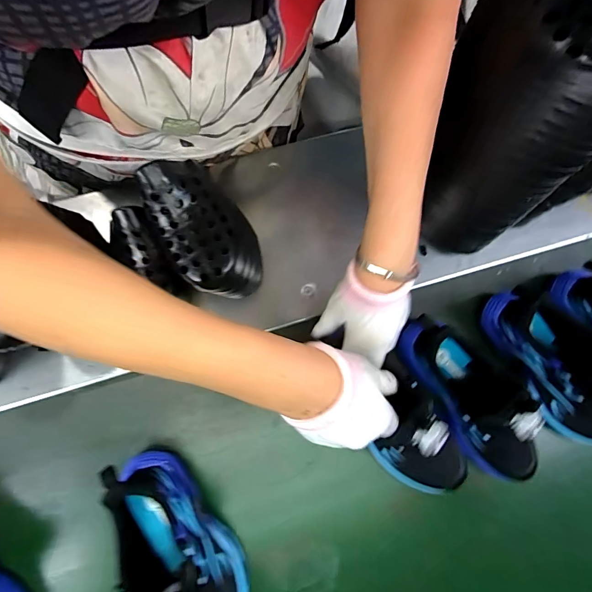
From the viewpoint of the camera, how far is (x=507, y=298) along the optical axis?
44.2 cm

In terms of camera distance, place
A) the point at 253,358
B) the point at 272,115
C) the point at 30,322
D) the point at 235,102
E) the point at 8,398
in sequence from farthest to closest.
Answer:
the point at 8,398 > the point at 272,115 > the point at 235,102 > the point at 253,358 > the point at 30,322

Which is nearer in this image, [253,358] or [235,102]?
[253,358]

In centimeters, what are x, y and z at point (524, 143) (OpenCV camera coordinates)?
(20.3, -13.6, 31.9)

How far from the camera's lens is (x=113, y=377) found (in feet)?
1.46

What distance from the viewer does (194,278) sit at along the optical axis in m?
0.35

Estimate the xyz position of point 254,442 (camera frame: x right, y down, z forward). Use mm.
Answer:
(-50, 176, 443)

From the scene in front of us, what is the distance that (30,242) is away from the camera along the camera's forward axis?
0.18 meters

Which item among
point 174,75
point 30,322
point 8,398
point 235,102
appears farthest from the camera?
point 8,398

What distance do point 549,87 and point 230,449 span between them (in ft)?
1.54

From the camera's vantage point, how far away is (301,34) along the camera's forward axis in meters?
0.31

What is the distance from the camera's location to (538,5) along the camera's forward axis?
0.26 metres

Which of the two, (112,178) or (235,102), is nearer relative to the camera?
(235,102)

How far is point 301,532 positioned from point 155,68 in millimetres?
478

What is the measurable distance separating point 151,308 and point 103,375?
0.922ft

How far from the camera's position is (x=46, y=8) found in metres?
0.15

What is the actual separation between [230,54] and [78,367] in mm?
372

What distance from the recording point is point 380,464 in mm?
425

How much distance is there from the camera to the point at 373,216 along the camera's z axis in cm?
31.0

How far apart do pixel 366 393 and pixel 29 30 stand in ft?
0.92

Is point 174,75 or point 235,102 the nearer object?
point 174,75

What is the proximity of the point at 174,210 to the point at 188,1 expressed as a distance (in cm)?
17.2

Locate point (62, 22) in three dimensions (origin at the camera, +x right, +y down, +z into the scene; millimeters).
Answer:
(-103, -121, 158)
